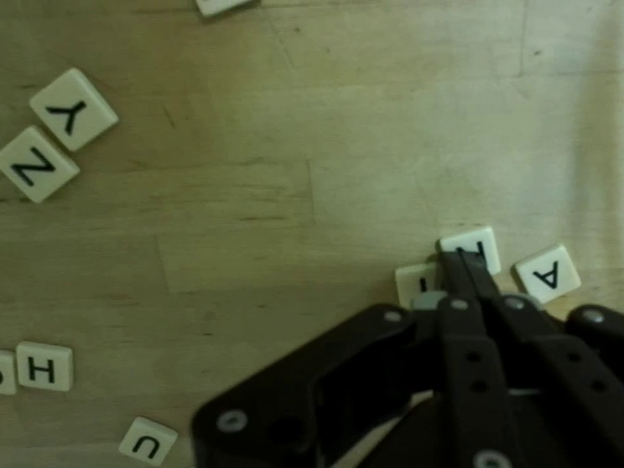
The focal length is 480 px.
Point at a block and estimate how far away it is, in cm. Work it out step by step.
Pixel: (550, 272)
Opposite edges: (521, 287), (573, 263)
Size in the image = √((573 - 521)² + (287 - 263)²) = 57 px
Real size ≈ 2.1 cm
Distance from the camera = focal length × real size / size in the image = 480 × 2.1 / 57 = 17.7 cm
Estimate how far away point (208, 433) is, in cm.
8.1
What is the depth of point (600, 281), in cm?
18.0
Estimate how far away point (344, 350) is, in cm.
10.6
